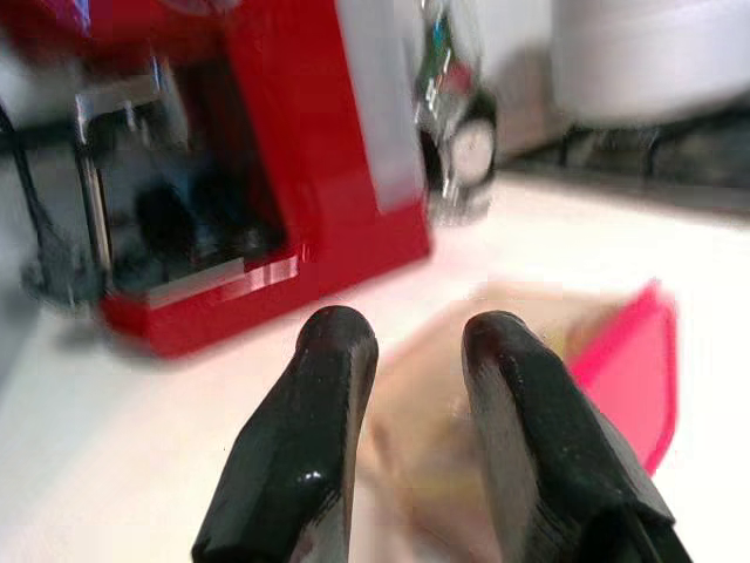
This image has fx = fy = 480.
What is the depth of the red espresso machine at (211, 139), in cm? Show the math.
Physical span ≈ 22.2 cm
Edge pixels: (81, 181), (406, 78)
Apparent span = √((406 - 81)² + (181 - 78)²) = 341 px
Distance = focal length · physical span / apparent span = 480 · 22.2 / 341 = 31.2 cm
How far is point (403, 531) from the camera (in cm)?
16.9
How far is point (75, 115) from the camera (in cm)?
27.4
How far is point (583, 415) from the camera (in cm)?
6.4
